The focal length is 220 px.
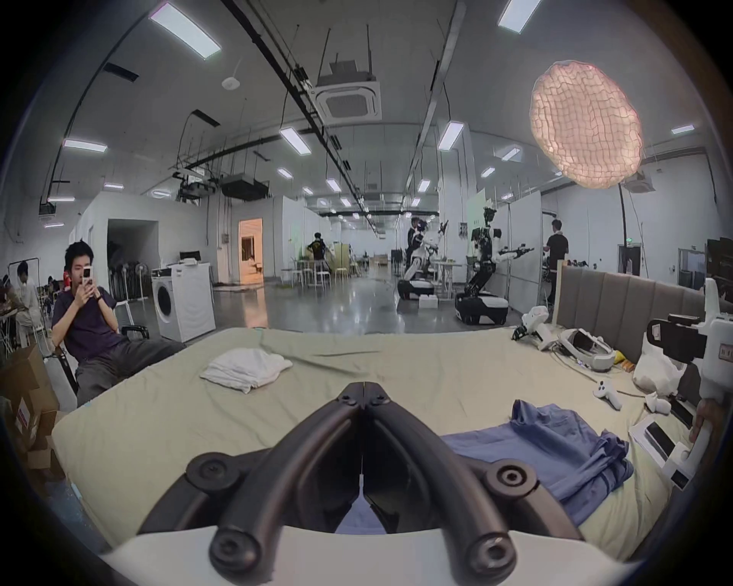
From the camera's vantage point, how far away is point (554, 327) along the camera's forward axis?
913 mm

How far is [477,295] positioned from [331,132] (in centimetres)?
614.5

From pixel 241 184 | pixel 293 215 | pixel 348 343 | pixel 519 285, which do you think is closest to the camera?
pixel 348 343

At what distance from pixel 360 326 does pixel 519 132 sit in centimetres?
697.0

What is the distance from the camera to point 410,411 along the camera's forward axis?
469mm

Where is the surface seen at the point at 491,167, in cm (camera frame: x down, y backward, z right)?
(-407.1, -544.2, 402.5)

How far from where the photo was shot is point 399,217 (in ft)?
22.462

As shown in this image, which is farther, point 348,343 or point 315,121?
point 315,121

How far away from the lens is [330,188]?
7.038 m

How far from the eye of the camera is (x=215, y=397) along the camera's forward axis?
46.3 centimetres

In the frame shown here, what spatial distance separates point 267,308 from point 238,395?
335.2 centimetres

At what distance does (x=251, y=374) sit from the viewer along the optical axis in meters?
0.565

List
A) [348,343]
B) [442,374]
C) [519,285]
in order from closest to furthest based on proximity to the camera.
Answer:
1. [442,374]
2. [348,343]
3. [519,285]

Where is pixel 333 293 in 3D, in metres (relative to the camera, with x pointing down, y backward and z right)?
(0.001, -4.593, -0.716)

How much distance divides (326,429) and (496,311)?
2834mm

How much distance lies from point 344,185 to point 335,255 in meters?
2.664

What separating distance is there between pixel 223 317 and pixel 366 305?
2.374 meters

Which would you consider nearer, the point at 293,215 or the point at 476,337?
the point at 476,337

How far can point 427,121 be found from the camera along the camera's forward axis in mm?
3819

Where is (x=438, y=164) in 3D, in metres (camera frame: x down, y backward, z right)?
(-3.828, -5.447, 2.104)

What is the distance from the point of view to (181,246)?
490.1 cm

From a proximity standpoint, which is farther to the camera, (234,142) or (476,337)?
(234,142)

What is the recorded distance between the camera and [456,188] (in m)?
5.288
